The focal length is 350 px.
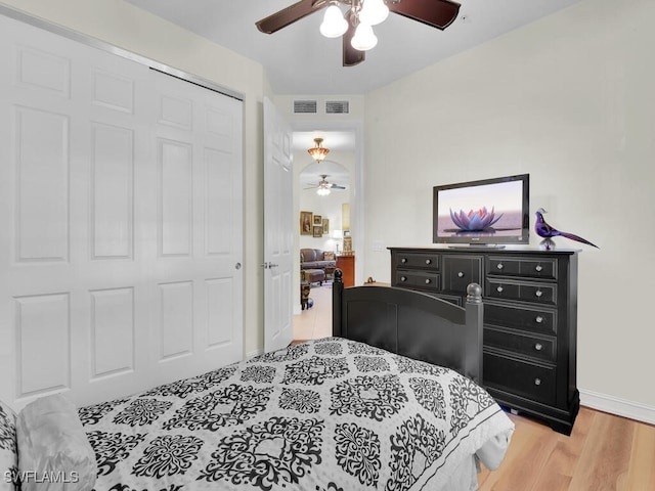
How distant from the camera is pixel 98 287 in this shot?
227cm

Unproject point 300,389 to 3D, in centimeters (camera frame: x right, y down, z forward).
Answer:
(-9, 50, 122)

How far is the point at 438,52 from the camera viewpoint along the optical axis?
3.01 m

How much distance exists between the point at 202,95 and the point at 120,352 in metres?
2.03

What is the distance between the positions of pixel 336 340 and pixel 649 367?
1.98m

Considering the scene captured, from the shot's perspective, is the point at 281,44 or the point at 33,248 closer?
the point at 33,248

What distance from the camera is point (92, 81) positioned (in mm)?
2246

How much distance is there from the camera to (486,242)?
8.47ft

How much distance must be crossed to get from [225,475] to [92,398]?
202 centimetres

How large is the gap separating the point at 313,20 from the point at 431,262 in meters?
2.02

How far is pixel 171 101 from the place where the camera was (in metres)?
2.63

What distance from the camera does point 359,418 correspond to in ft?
3.37

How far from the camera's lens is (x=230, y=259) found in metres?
3.02

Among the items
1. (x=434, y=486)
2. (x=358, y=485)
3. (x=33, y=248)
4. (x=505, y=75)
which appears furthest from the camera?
(x=505, y=75)

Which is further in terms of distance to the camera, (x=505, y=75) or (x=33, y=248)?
(x=505, y=75)

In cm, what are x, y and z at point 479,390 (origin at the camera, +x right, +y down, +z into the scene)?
(60, 57, 137)

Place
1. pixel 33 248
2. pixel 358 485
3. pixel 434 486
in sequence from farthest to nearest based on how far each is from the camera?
pixel 33 248, pixel 434 486, pixel 358 485

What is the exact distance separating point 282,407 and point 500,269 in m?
1.78

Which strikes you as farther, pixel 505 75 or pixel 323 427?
pixel 505 75

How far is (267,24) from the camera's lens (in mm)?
1854

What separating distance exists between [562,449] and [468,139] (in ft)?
7.50

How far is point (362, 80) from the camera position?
3.51 m

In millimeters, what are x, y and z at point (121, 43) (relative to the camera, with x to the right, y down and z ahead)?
(-1403, -1375, 2375)
